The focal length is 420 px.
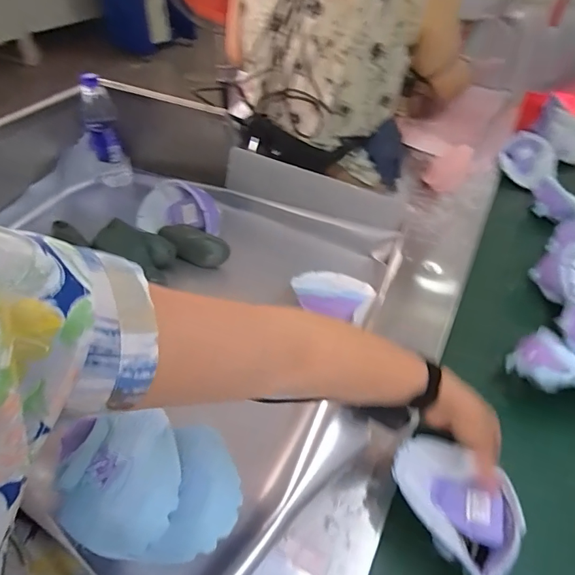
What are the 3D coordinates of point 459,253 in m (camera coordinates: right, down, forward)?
(0.373, -0.074, 0.916)

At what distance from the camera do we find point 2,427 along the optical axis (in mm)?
190

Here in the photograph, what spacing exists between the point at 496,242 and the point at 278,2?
0.685 metres

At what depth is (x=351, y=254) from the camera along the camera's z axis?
0.811 meters

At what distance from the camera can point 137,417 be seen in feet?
1.526

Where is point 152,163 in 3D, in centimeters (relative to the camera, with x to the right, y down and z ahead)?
(-32.8, -30.3, 103.0)

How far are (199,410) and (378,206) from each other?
0.485 m

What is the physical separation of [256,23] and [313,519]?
0.899 m

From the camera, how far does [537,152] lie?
3.942ft

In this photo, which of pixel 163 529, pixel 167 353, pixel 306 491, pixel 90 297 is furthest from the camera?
pixel 306 491

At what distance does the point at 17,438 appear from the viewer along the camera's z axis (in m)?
0.202

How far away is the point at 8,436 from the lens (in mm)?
196

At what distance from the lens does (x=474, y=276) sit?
0.923 metres

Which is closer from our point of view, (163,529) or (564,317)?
(163,529)

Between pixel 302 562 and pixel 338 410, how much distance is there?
0.535ft

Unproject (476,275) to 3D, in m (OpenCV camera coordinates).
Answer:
(0.412, -0.026, 0.925)

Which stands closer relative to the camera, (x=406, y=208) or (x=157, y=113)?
(x=406, y=208)

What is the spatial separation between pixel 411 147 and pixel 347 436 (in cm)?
99.0

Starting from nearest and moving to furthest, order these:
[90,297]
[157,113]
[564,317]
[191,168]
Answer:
[90,297] < [564,317] < [157,113] < [191,168]

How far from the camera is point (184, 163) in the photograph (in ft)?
3.301

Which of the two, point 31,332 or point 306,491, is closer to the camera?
point 31,332

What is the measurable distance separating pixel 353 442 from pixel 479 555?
17.1 centimetres

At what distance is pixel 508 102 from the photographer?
1557 millimetres
